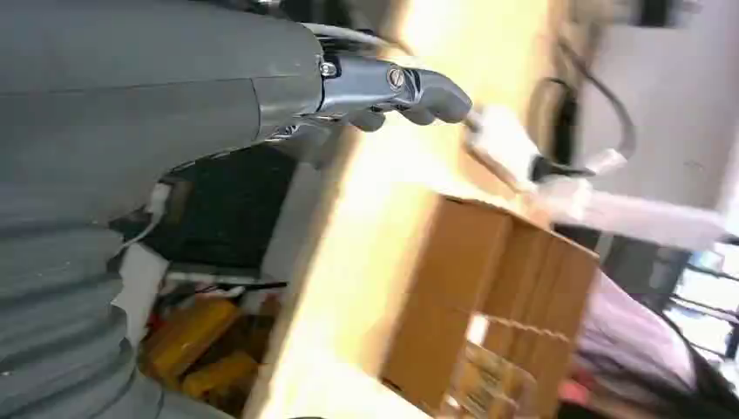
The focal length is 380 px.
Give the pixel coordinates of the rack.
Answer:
(489, 305)

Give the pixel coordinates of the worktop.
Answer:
(366,261)

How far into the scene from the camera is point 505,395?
0.313m
